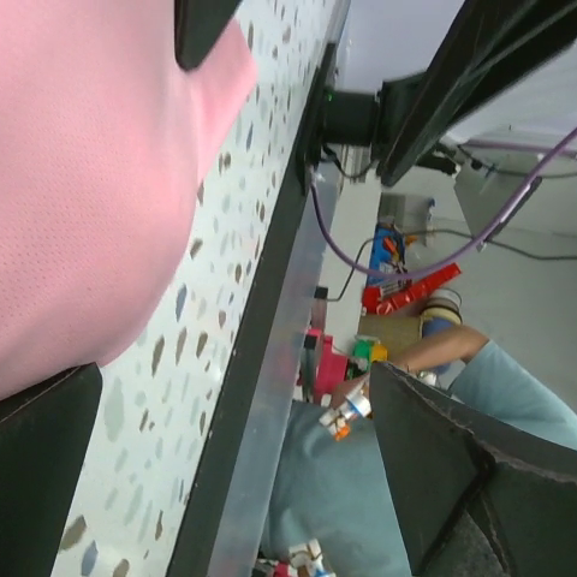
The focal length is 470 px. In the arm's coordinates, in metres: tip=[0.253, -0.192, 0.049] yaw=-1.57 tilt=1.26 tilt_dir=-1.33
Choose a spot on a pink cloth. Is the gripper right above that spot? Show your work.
Pink cloth: pixel (10, 182)
Where the gripper would land: (83, 334)
Offset right in the picture ≈ -0.030 m
Offset up in the picture ≈ 0.069 m
Picture right, in the arm's axes = (cos(yaw), sin(yaw)) = (cos(-1.57), sin(-1.57)) = (0.001, -1.000)
Picture up, in the arm's axes = (-sin(yaw), cos(yaw)) = (1.000, 0.001)
Move = offset right * picture right + offset up * picture up = -0.030 * (0.001, -1.000) + 0.069 * (1.000, 0.001) = (0.069, 0.030) m
New position = tip + move = (0.253, -0.192) + (0.069, 0.030) = (0.322, -0.162) m
Length of the move = sqrt(0.069^2 + 0.030^2) = 0.075 m
Lined up (within 0.02 m)? 0.075 >= 0.02, so no
